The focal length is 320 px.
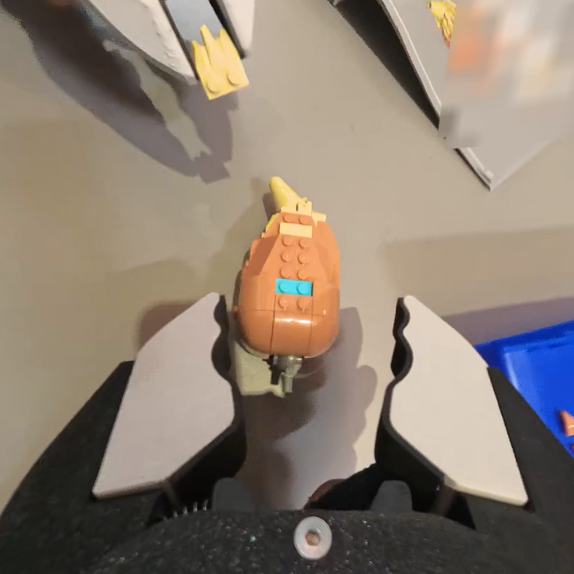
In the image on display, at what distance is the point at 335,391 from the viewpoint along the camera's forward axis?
0.175 meters

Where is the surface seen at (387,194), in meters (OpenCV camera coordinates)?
(0.069, -0.060, 0.214)

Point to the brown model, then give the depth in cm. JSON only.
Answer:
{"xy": [287, 285], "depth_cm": 14.0}

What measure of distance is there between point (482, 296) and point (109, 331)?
22.5 centimetres

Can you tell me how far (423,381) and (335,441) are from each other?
107 millimetres

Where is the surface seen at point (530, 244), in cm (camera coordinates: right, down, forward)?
(17.3, -2.9, 21.5)

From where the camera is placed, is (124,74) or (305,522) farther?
(124,74)

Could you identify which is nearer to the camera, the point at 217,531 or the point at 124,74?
the point at 217,531

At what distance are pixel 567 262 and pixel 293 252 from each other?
0.208m

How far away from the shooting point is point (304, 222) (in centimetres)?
16.1

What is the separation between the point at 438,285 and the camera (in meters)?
0.200

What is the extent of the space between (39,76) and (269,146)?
0.136 meters

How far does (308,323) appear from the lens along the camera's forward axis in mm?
134

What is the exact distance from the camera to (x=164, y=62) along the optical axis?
12.3 centimetres

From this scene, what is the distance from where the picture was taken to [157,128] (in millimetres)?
210

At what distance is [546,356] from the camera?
191mm

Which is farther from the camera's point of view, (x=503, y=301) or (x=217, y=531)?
(x=503, y=301)

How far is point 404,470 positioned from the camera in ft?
0.212
